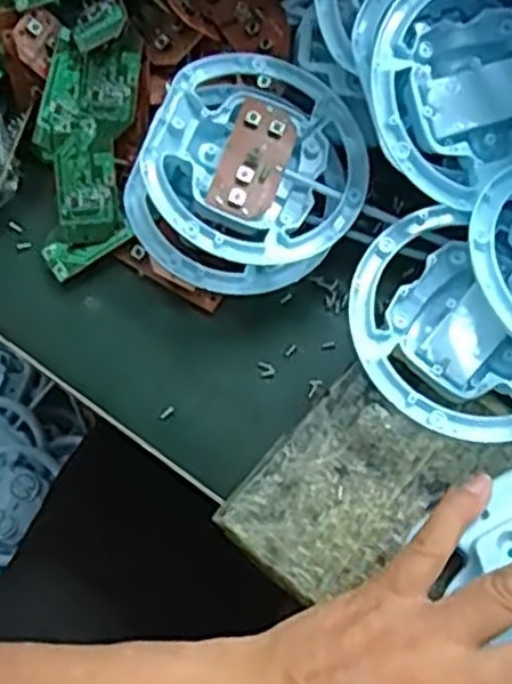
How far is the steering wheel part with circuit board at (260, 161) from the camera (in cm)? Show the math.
Endpoints: (125, 184), (369, 184)
Physical size ≈ 11.6 cm
Apparent size = 369 - 125 = 244 px
Focal length ≈ 820 px
Depth = focal length * physical size / apparent size = 820 * 11.6 / 244 = 39.0 cm
